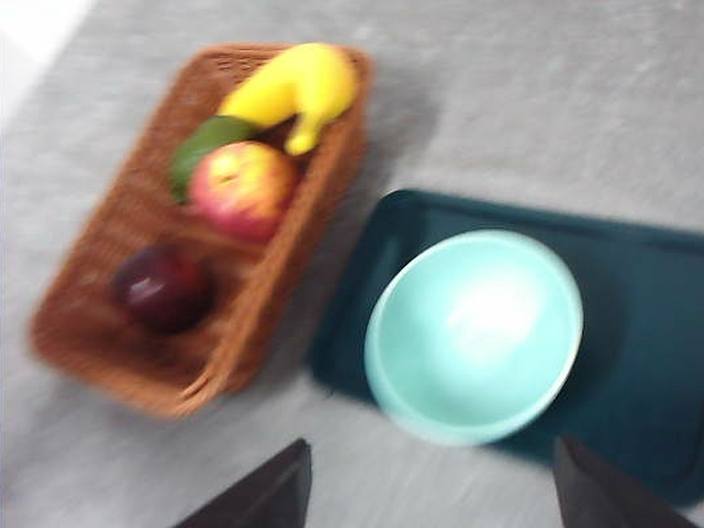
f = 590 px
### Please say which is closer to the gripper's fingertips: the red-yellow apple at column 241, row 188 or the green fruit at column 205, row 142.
The red-yellow apple

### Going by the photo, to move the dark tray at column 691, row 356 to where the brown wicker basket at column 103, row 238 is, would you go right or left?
Left

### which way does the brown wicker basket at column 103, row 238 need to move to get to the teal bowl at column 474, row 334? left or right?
Right

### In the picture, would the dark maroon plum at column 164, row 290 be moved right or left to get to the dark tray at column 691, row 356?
Right

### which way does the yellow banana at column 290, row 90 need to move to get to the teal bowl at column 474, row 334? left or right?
Right

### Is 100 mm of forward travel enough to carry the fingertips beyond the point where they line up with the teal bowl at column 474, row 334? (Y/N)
N

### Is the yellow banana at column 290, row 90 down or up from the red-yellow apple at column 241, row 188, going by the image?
Up

